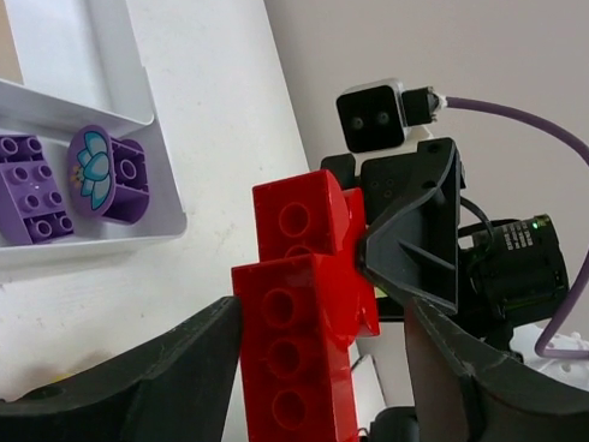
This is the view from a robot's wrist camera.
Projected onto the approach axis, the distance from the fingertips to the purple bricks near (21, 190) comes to 110 millimeters.
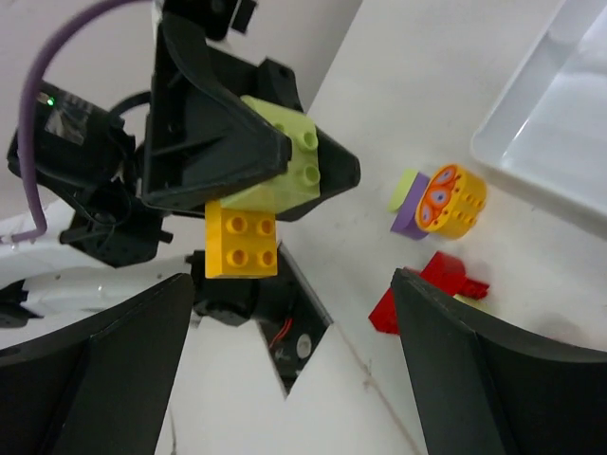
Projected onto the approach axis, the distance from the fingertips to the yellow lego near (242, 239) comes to 32 millimeters.
